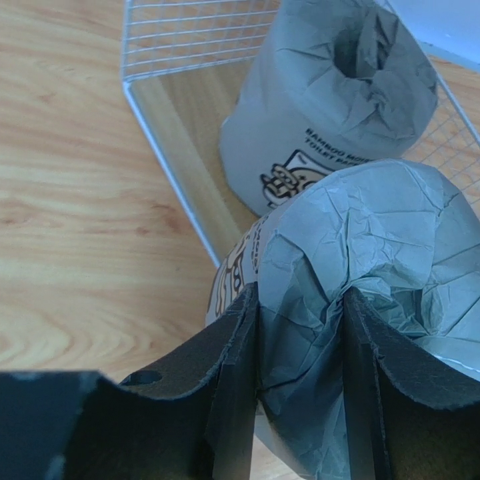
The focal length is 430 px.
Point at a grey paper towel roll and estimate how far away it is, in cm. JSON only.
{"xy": [336, 102], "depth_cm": 21.3}
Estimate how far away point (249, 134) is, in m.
0.256
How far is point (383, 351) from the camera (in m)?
0.089
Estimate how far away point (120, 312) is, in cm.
26.1
